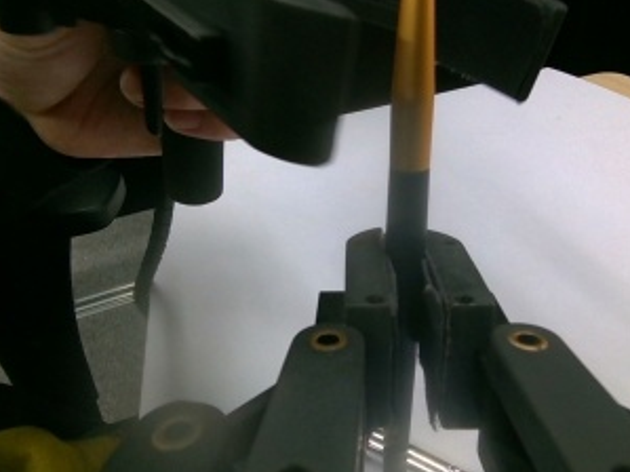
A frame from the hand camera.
Input: which is nearer, the surface at (609, 344) or the surface at (253, 268)
Output: The surface at (609, 344).
Input: Which has the lower depth value, the surface at (66, 241) or the surface at (466, 32)?
Output: The surface at (466, 32).
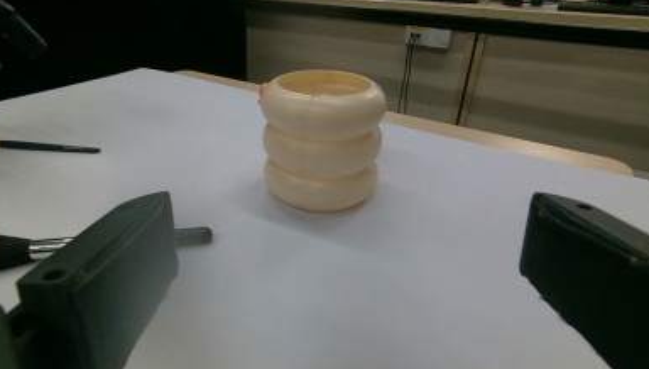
Input: which is nearer, the black handle at pixel (17, 251) or the surface at (416, 198)
Output: The black handle at pixel (17, 251).
Input: Which has the lower depth value, the surface at (110, 170) or the cream ribbed holder at pixel (325, 139)?
Output: The cream ribbed holder at pixel (325, 139).
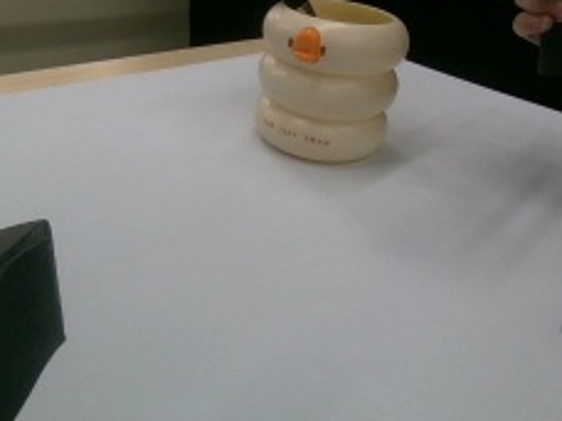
Input: which is nearer, the surface at (407, 114) or the pot at pixel (331, 75)
Output: The pot at pixel (331, 75).
Input: Which has the lower depth value, the surface at (383, 210) or the surface at (82, 25)?
Output: The surface at (383, 210).
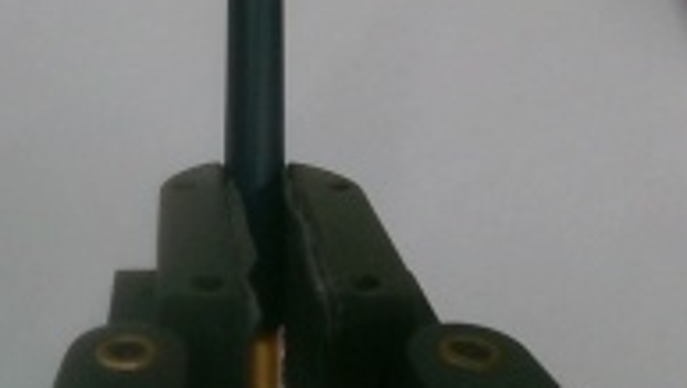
Input: which is nearer, the surface at (236, 386) or the surface at (51, 44)
Output: The surface at (236, 386).
Input: Which has the lower depth value, the surface at (507, 51) or the surface at (382, 354)?
Output: The surface at (382, 354).
